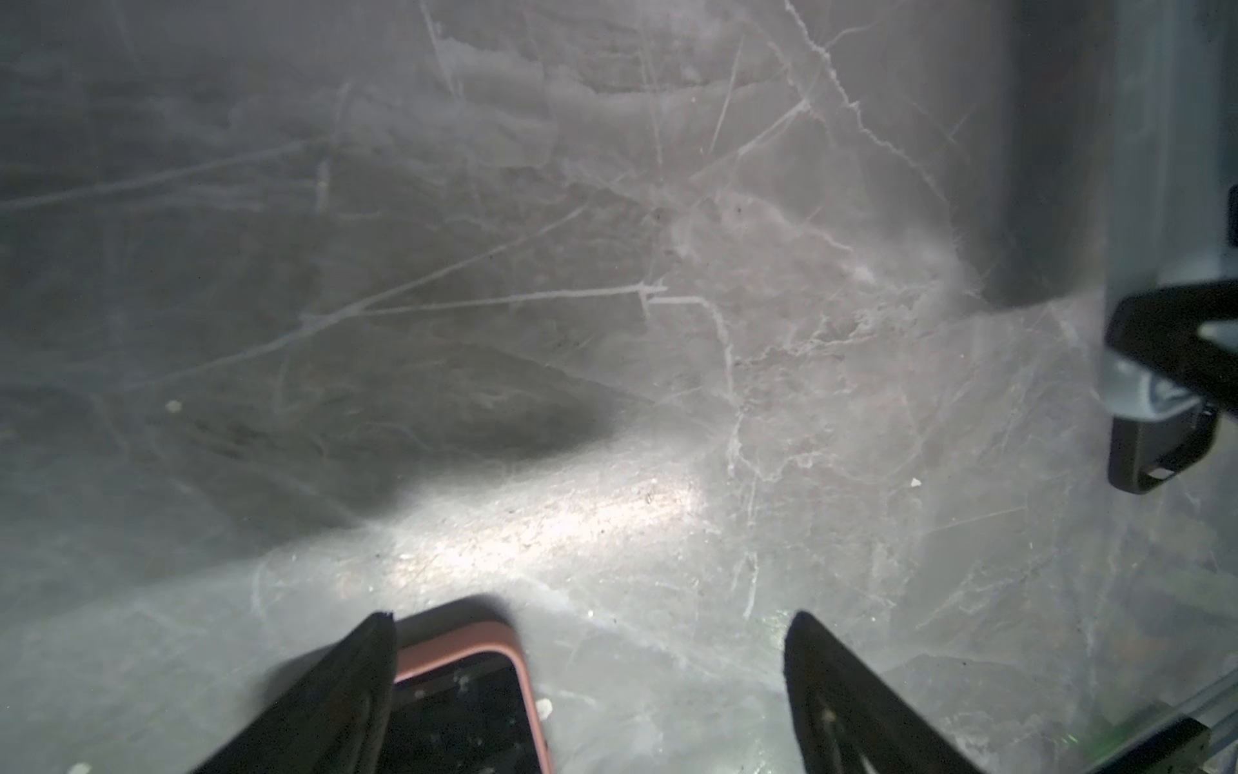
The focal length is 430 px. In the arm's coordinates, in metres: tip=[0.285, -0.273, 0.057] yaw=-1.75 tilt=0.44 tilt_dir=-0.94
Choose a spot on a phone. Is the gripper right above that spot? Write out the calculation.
Phone: pixel (461, 724)
Where the gripper would land: (544, 538)
Error right in the image ≈ -0.028 m
Error up in the image ≈ -0.048 m
Image right, in the arm's axes = (cos(yaw), sin(yaw)) = (cos(-1.75), sin(-1.75)) = (-0.178, -0.984)
Image up, in the arm's axes = (-sin(yaw), cos(yaw)) = (0.984, -0.178)
Move = error right × image right + error up × image up = -0.028 × (-0.178, -0.984) + (-0.048) × (0.984, -0.178) = (-0.042, 0.036) m
Target = tip + move = (0.285, -0.273) + (-0.042, 0.036) = (0.243, -0.237) m
Length of the move = √((-0.042)² + 0.036²) = 0.055 m
Lined up (within 0.02 m)? 0.055 ≥ 0.02, so no
